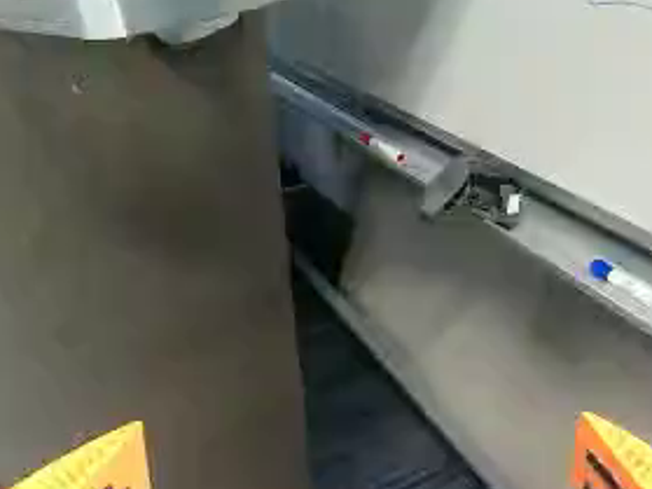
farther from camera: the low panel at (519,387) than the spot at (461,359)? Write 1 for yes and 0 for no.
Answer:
0
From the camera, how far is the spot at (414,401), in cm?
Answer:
That's 131.0 cm.
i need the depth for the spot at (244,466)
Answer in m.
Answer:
About 0.535 m.
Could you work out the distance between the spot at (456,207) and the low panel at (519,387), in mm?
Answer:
It's about 453 mm.
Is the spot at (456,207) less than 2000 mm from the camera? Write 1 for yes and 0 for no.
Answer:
1
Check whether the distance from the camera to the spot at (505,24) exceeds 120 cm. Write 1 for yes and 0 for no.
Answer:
0
